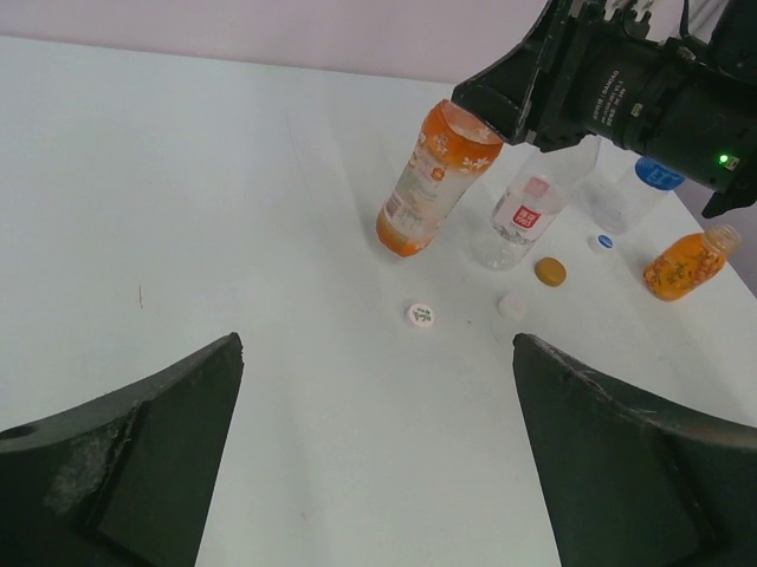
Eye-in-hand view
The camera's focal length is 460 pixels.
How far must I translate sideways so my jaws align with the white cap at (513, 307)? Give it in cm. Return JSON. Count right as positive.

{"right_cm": 15.8}

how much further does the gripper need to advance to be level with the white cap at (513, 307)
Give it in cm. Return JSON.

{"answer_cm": 24.6}

